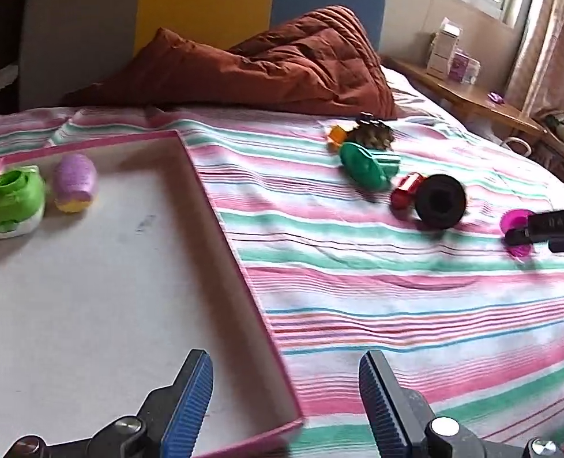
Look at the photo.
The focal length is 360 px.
**Depth reading at pixel (157, 215), in cm? Spell it out.**
Twenty-seven centimetres

**Which is farther from the spot the photo was taken from, pixel (256, 65) or pixel (158, 158)?**
Pixel (256, 65)

**Can you estimate how far pixel (455, 84) is from pixel (233, 205), in cm? Spell it out.**
One hundred twenty-seven centimetres

